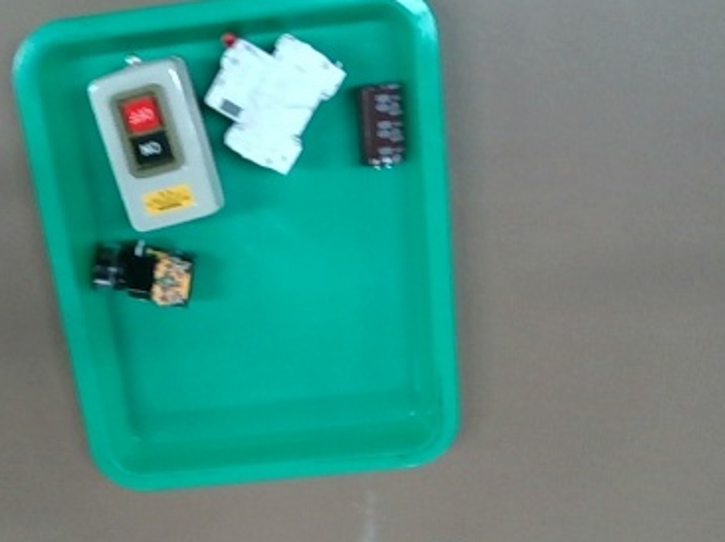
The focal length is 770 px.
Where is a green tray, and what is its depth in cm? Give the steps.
Pixel: (288, 364)
Endpoints: (50, 261), (450, 216)
Apparent size = sqrt((450 - 50)^2 + (261 - 216)^2) = 403 px
Real size: about 26.4 cm
Distance from the camera = focal length * real size / apparent size = 770 * 26.4 / 403 = 50.4 cm
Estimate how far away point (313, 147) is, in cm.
51.1
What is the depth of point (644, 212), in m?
0.518
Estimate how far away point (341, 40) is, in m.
0.489
